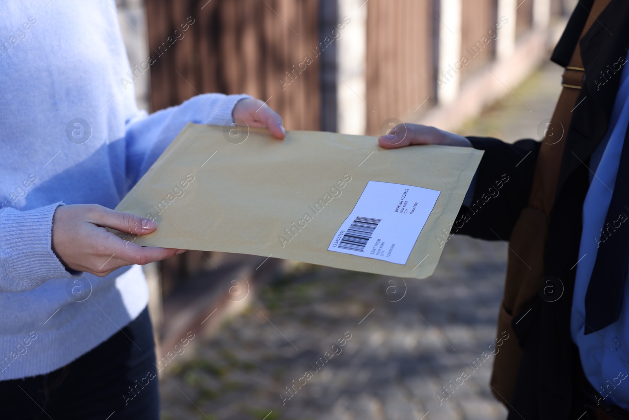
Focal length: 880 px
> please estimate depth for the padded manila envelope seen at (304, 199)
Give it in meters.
Roughly 0.851m.
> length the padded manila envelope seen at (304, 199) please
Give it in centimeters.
Probably 32.0cm.
